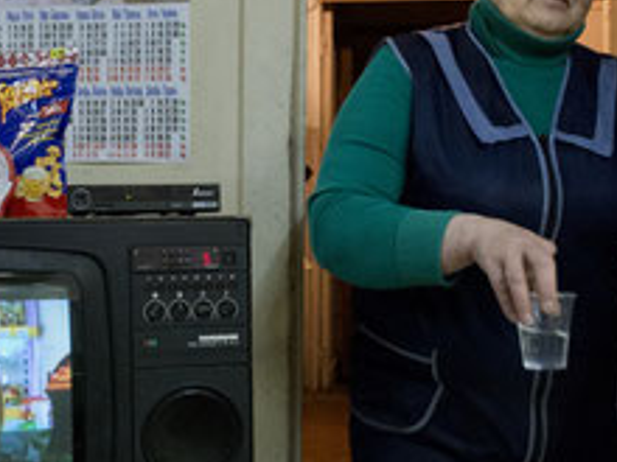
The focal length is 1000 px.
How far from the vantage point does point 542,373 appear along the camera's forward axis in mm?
1319

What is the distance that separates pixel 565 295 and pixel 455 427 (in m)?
0.25

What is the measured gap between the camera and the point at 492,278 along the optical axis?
115cm

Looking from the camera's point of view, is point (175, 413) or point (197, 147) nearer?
point (175, 413)

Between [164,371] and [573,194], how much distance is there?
1.97 ft

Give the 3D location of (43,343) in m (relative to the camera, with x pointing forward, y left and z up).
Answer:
(1.10, 0.30, -0.13)

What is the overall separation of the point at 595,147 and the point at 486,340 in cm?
31

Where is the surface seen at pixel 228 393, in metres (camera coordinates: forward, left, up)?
(1.15, 0.09, -0.19)

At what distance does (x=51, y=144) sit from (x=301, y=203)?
1.75 ft

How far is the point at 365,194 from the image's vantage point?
1306 millimetres

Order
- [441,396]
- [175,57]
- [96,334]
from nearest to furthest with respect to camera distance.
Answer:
1. [96,334]
2. [441,396]
3. [175,57]

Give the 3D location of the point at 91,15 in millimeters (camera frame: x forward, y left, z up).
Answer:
(1670, 367, 364)

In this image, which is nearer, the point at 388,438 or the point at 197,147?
the point at 388,438

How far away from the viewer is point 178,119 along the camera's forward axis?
167 centimetres

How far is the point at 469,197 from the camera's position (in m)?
1.32

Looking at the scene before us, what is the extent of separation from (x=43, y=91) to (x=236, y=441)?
0.50 m

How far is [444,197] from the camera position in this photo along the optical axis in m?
1.33

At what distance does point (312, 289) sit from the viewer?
5.46 m

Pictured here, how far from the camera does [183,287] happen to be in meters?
1.13

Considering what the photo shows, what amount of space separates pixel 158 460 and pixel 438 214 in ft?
1.45

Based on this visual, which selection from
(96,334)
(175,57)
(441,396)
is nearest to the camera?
(96,334)

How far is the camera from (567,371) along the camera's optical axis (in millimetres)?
1373

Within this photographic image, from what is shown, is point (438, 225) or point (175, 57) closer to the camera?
point (438, 225)
